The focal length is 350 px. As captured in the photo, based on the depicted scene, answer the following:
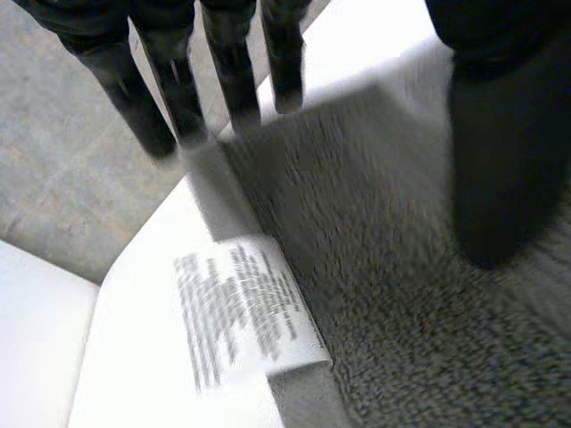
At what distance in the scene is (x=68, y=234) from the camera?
1.643ft

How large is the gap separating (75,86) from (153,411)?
39.9 centimetres

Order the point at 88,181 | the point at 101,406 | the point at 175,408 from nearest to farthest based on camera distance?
the point at 175,408, the point at 101,406, the point at 88,181

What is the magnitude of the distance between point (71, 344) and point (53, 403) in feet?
0.26

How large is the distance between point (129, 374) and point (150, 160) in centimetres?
30.4

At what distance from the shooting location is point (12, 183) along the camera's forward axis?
1.488 feet

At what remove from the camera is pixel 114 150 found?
0.48m

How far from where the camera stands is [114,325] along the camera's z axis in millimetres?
378

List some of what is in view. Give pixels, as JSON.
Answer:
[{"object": "white care label", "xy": [245, 308]}]

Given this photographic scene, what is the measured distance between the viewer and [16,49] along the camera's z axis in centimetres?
40.3

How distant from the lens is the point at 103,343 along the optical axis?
1.228ft

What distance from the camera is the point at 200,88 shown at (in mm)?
484

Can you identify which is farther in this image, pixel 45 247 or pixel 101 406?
pixel 45 247

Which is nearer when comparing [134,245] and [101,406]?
[101,406]

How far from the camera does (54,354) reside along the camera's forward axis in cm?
38.2

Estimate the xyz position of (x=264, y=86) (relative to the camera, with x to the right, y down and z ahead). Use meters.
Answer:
(-0.030, -0.182, 0.486)

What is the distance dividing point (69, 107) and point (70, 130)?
0.096 ft

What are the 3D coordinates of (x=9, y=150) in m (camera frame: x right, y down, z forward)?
(-0.350, -0.085, 0.439)
